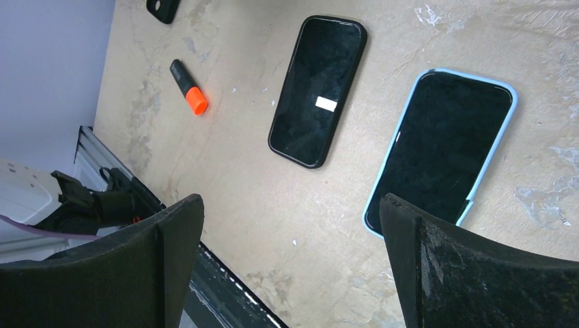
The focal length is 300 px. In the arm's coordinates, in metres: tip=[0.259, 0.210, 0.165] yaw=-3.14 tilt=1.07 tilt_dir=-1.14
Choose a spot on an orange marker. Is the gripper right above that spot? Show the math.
Orange marker: pixel (196, 99)
Where the gripper would land: (394, 188)
Gap right in the picture ≈ -0.268 m
Gap up in the picture ≈ 0.119 m
Picture right, in the arm's axes = (cos(yaw), sin(yaw)) = (cos(-3.14), sin(-3.14)) = (-1.000, -0.002)
Picture up, in the arm's axes = (-sin(yaw), cos(yaw)) = (0.002, -1.000)
Move = gap right × picture right + gap up × picture up = -0.268 × (-1.000, -0.002) + 0.119 × (0.002, -1.000) = (0.268, -0.118) m
Goal = tip + move = (0.259, 0.210) + (0.268, -0.118) = (0.527, 0.092) m
Distance to move = √(0.268² + (-0.118)²) = 0.293 m
Lined up (within 0.02 m)? 0.293 ≥ 0.02, so no
